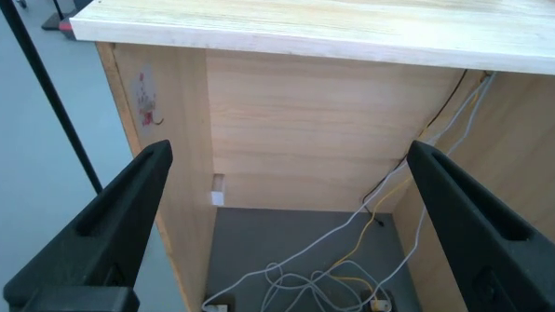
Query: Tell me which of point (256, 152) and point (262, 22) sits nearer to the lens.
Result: Point (262, 22)
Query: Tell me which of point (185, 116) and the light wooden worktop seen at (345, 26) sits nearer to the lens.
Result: The light wooden worktop seen at (345, 26)
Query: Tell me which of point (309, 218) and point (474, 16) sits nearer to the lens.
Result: Point (474, 16)
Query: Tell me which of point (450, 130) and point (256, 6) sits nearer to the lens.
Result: Point (256, 6)
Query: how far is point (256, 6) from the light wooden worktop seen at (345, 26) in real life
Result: Roughly 3.3 inches
